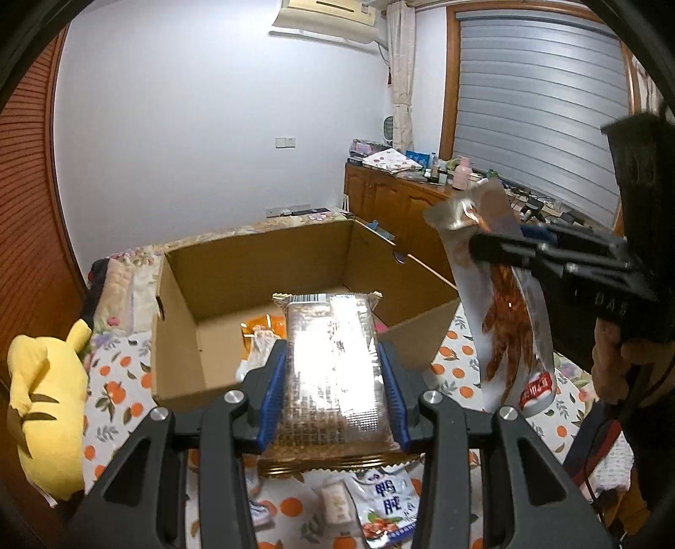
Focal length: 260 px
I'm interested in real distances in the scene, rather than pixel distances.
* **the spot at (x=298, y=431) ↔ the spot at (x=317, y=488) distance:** 0.18 meters
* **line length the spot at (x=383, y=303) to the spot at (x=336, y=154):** 2.12 meters
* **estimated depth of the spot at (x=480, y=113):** 1.40 meters
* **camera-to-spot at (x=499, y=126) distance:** 1.32 meters
